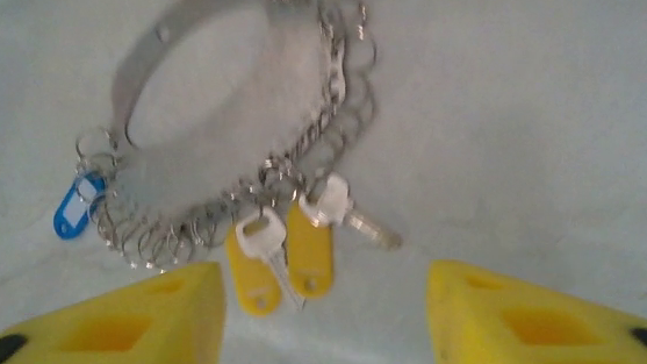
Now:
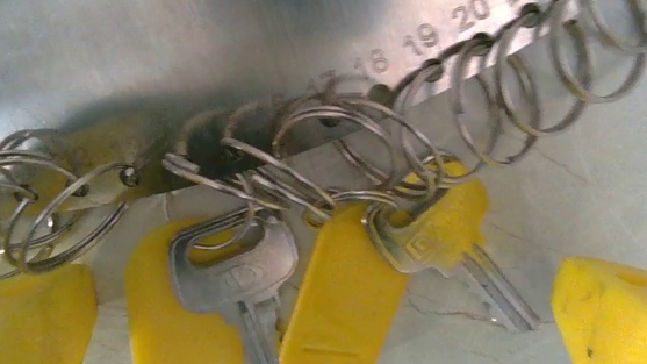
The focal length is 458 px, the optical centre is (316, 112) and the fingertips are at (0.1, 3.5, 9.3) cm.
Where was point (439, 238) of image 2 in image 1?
[332, 206]
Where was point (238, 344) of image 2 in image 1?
[273, 274]
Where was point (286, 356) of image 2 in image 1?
[292, 277]
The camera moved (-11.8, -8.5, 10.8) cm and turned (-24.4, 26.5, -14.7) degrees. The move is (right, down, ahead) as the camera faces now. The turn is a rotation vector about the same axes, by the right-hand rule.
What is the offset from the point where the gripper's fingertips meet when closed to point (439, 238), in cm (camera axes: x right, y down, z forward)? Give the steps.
Same point in image 1: (332, 206)
Lens distortion: small
Without the rotation = (332, 206) rotated by (24.4, -26.5, 14.7) degrees = (105, -24)
Shift in x = 105 − 439 = -334 px
Pixels from centre = 105 − 316 = -211 px
Depth = (focal length × move right − pixels from centre × move ahead) / shift = (458 × (-11.8) − (-211) × 10.8) / (-334) = (-5404.4 − (-2278.8)) / (-334) = -3125.6 / (-334) = 9.4 cm
Right of the camera = (x − centre x) × depth / focal length = (439 − 316) × 9.4 / 458 = 2.5 cm
Down from the camera = (y − centre y) × depth / focal length = (238 − 112) × 9.4 / 458 = 2.6 cm
From the fingertips = (right, down, depth) − fingertips = (2.5, 2.6, 9.4) − (0.1, 3.5, 9.3) = (2.4, -0.9, 0.1) cm
Would closing now pinch that exact spot? maybe
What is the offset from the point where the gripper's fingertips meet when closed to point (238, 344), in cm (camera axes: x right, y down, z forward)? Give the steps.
Same point in image 1: (273, 274)
Lens distortion: small
Without the rotation = (273, 274) rotated by (24.4, -26.5, 14.7) degrees = (19, 33)
Shift in y = 33 − 344 = -311 px
Pixels from centre = 33 − 112 = -79 px
Depth = (focal length × move down − pixels from centre × move ahead) / shift = (458 × (-8.5) − (-79) × 10.8) / (-311) = (-3893 − (-853.2)) / (-311) = -3039.8 / (-311) = 9.8 cm
Right of the camera = (x − centre x) × depth / focal length = (238 − 316) × 9.8 / 458 = -1.7 cm
Down from the camera = (y − centre y) × depth / focal length = (344 − 112) × 9.8 / 458 = 5.0 cm
From the fingertips = (right, down, depth) − fingertips = (-1.7, 5.0, 9.8) − (0.1, 3.5, 9.3) = (-1.8, 1.5, 0.5) cm
Would closing now pinch that exact spot? maybe
